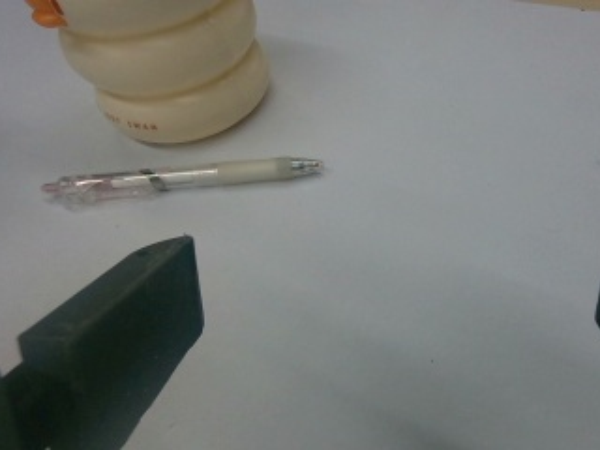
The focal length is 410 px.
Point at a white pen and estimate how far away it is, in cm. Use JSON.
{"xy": [79, 190], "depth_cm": 20.9}
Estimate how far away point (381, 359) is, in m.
0.150
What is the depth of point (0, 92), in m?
0.285
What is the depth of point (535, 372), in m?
0.142
